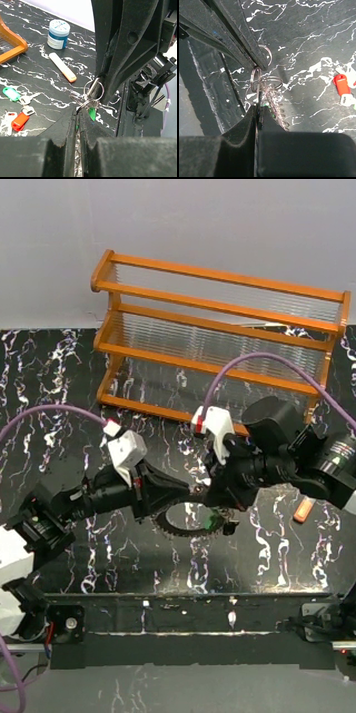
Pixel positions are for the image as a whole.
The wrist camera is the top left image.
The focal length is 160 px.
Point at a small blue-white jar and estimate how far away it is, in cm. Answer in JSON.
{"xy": [58, 34], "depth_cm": 48.3}
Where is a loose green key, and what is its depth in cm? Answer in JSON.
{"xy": [12, 93], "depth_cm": 37.9}
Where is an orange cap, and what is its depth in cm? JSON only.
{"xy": [63, 67], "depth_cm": 46.5}
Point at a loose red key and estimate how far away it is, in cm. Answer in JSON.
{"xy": [19, 121], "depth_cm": 33.9}
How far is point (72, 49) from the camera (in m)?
0.550
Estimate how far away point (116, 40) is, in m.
0.134
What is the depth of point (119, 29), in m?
0.129
